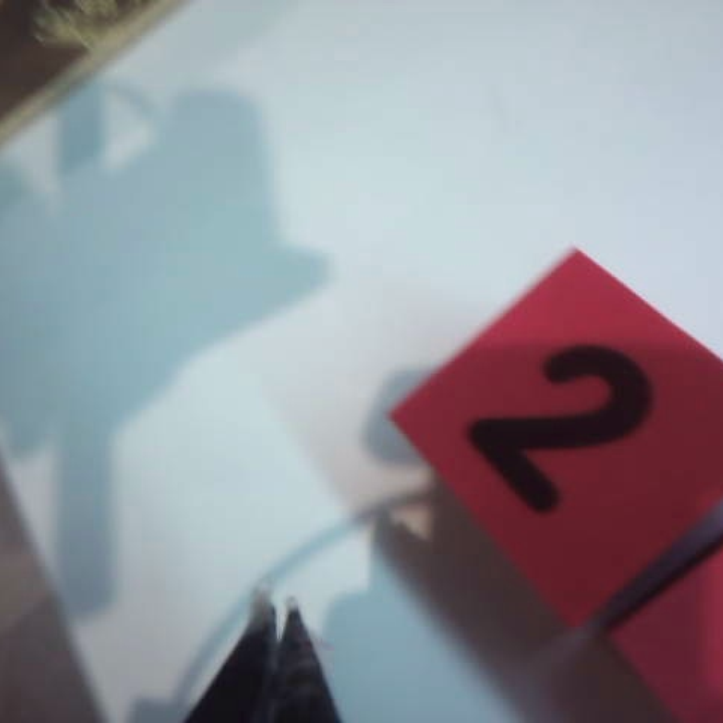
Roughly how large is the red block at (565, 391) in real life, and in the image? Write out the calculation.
True size ≈ 4.8 cm
Edge pixels: (500, 318), (686, 527)
Apparent size = √((686 - 500)² + (527 - 318)²) = 280 px
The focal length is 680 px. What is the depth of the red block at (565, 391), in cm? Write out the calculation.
Distance from the camera = focal length × true size / apparent size = 680 × 4.8 / 280 = 11.7 cm
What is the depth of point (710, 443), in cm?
11.3
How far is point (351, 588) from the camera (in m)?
0.17
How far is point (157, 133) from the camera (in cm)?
25.4
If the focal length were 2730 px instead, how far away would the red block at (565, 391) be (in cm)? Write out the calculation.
Distance from the camera = focal length × true size / apparent size = 2730 × 4.8 / 280 = 46.8 cm
